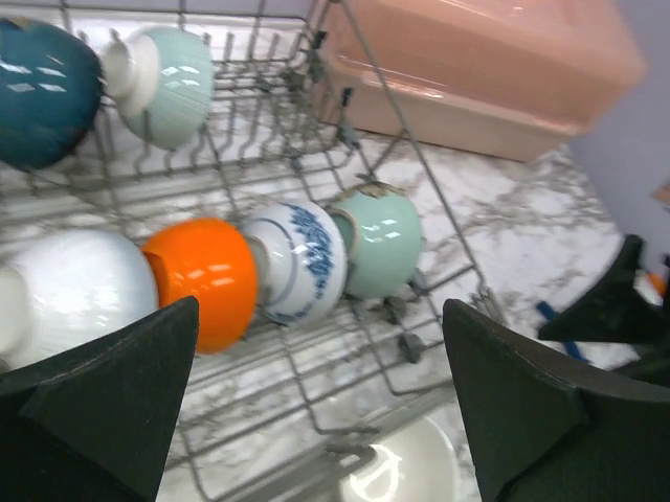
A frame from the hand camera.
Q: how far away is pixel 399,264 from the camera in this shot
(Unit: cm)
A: 38.2 cm.
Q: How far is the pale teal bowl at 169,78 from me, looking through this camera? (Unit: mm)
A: 342 mm.
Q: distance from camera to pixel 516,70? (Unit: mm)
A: 502 mm.
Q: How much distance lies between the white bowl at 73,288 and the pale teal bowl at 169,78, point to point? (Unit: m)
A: 0.193 m.
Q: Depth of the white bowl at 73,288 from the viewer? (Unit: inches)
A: 9.9 in.
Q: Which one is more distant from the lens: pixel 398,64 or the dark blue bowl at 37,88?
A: Pixel 398,64.
